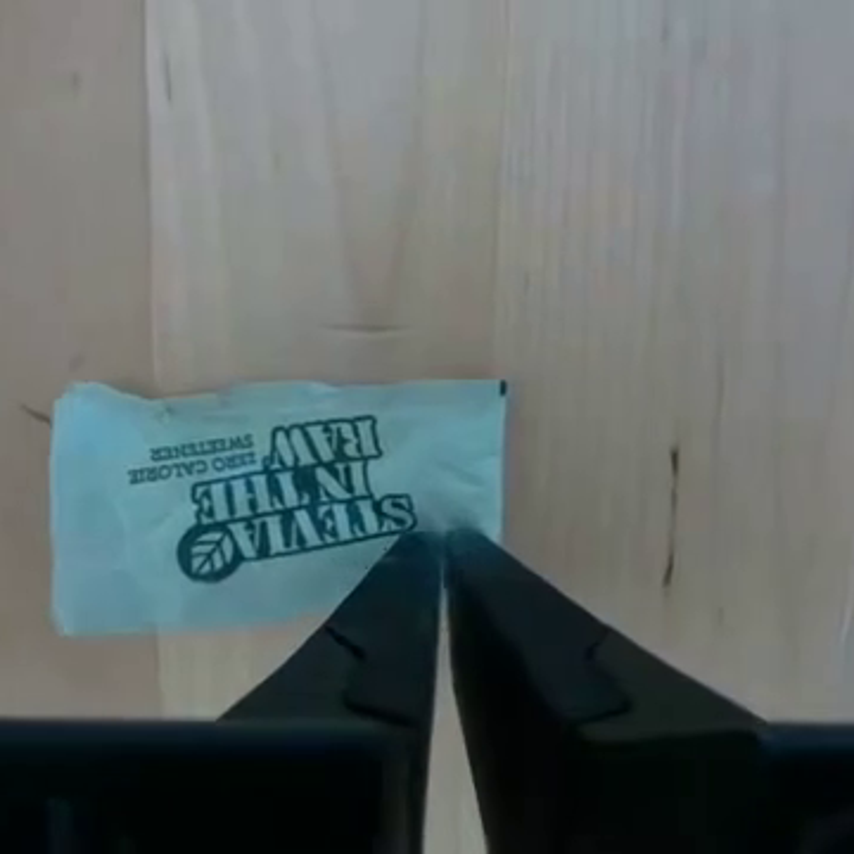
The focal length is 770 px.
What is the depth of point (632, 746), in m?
0.052
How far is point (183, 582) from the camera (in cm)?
10.2
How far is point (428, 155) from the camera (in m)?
0.093
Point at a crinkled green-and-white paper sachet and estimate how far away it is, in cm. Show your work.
Location: (238, 494)
Edges: (53, 509), (502, 503)
Size in pixels = √((502 − 53)² + (509 − 503)²) = 449 px
Actual size ≈ 5.9 cm
Distance = focal length × actual size ÷ size in pixels = 770 × 5.9 ÷ 449 = 10.1 cm
